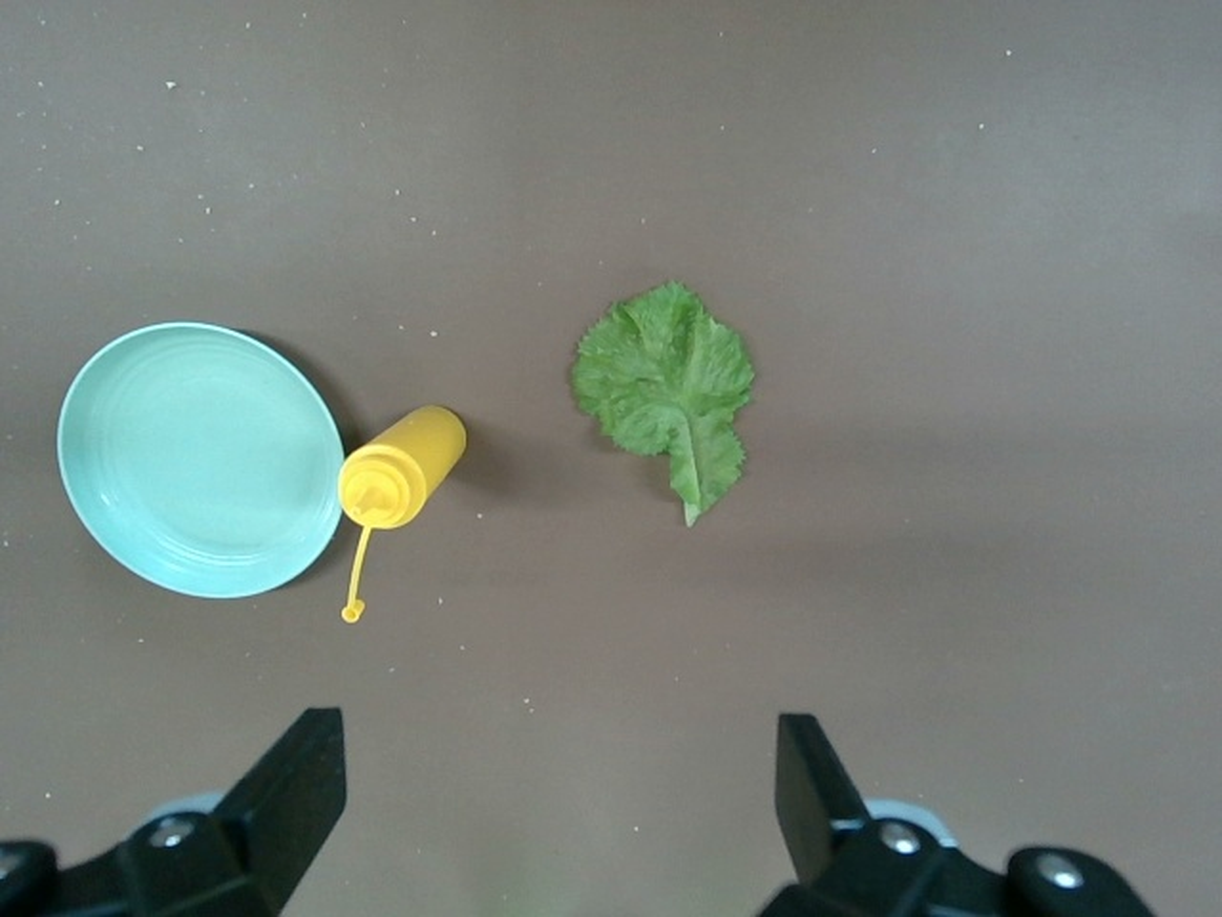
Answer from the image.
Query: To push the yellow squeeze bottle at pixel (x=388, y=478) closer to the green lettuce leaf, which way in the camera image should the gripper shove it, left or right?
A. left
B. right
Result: B. right
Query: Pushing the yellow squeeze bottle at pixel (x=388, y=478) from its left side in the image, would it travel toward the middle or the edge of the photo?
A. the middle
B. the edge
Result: A. the middle
